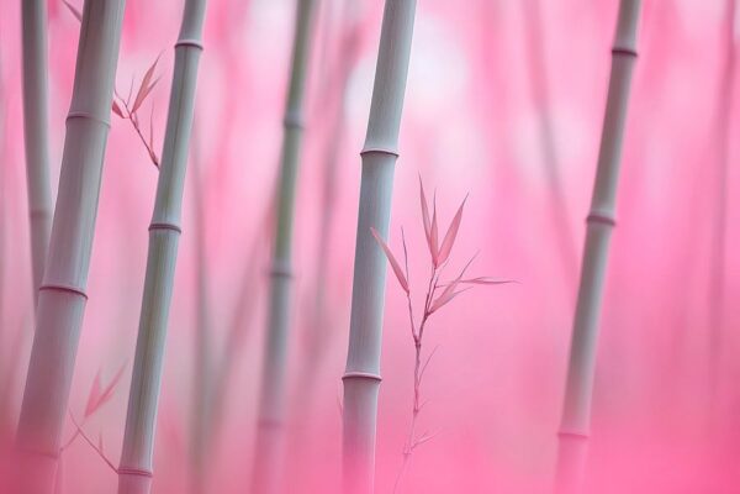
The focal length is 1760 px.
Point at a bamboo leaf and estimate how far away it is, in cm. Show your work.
Location: (426, 215)
Edge pixels: (419, 175), (431, 251)
Size in the image = sqrt((431 - 419)^2 + (251 - 175)^2) = 77 px
Physical size: about 9.9 cm
Depth = focal length * physical size / size in the image = 1760 * 9.9 / 77 = 226.3 cm
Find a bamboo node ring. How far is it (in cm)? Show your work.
Location: (64, 289)
Edge pixels: (38, 287), (86, 294)
Size in the image = sqrt((86 - 38)^2 + (294 - 287)^2) = 49 px
Physical size: about 6.1 cm
Depth = focal length * physical size / size in the image = 1760 * 6.1 / 49 = 219.1 cm
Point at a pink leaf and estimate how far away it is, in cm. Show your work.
Location: (450, 235)
Edge pixels: (439, 263), (466, 196)
Size in the image = sqrt((466 - 439)^2 + (263 - 196)^2) = 72 px
Physical size: about 9.4 cm
Depth = focal length * physical size / size in the image = 1760 * 9.4 / 72 = 229.8 cm
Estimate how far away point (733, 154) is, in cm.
299.0
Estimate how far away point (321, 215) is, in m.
3.02
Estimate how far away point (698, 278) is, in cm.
295.9
